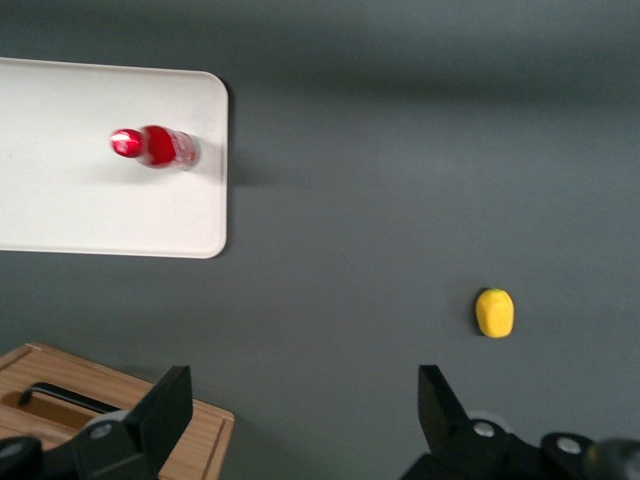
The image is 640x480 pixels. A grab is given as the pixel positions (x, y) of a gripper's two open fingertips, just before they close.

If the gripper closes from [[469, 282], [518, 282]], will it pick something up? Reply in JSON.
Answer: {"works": false, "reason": "slips"}

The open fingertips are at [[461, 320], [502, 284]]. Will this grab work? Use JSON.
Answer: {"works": false, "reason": "slips"}

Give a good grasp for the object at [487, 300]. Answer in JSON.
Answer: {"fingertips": [[475, 330], [507, 290]]}

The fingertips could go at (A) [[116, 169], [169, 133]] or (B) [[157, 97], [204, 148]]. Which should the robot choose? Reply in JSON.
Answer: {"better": "A", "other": "misses"}

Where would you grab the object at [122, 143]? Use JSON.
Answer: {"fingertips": [[143, 169], [148, 122]]}

